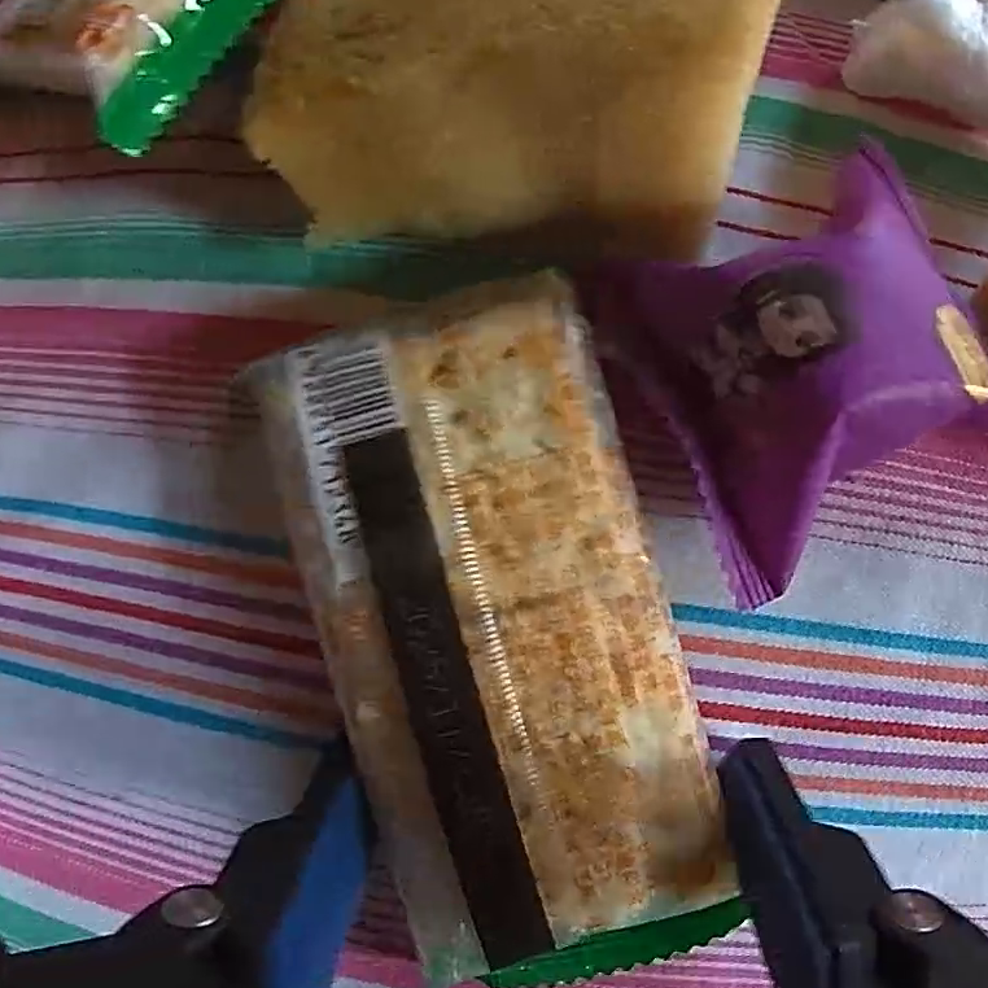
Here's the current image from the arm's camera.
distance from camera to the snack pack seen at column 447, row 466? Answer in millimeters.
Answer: Around 110 mm.
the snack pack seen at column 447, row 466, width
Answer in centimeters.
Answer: roughly 4.8 cm
